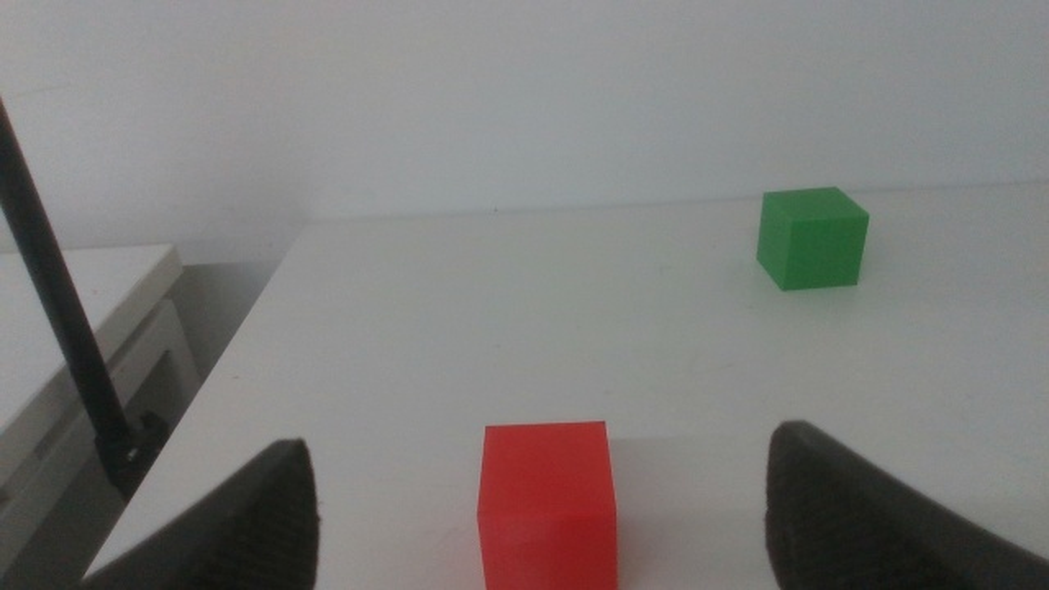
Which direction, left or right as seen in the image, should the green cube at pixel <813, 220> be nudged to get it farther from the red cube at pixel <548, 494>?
right
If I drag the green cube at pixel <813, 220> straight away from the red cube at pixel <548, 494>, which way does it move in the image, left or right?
right
